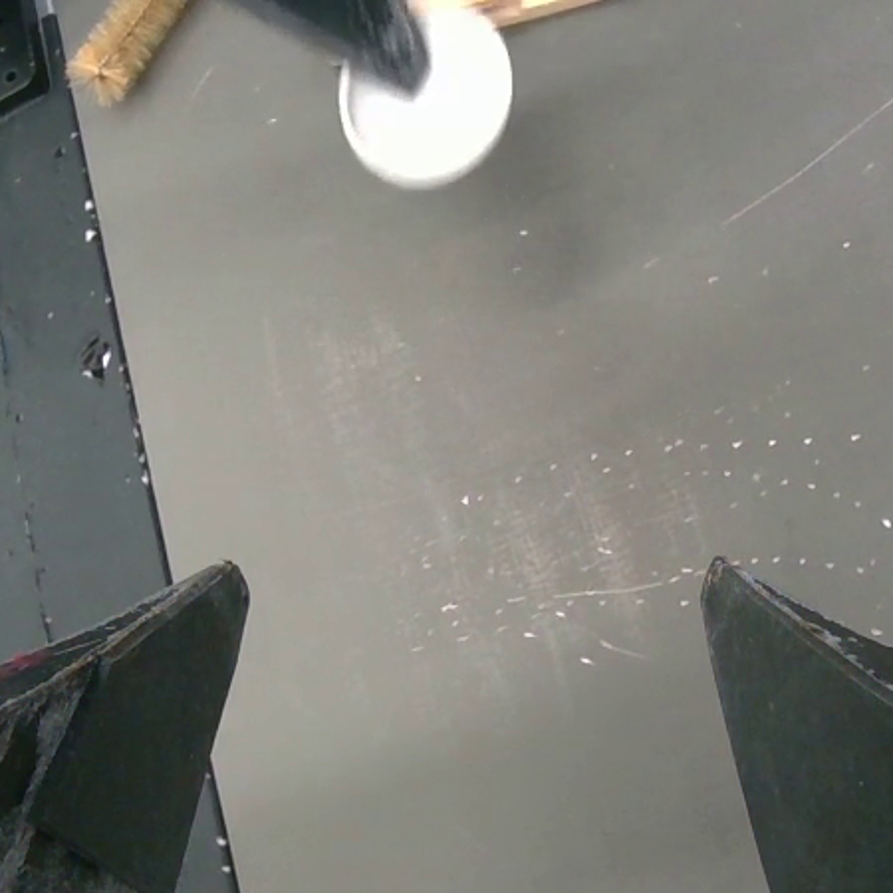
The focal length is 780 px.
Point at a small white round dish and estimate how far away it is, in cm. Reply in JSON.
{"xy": [419, 139], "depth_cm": 23.0}
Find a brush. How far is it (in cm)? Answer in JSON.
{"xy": [131, 30], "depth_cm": 37.6}
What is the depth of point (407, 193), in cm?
33.5
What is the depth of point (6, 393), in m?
0.369
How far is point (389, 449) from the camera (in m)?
0.314
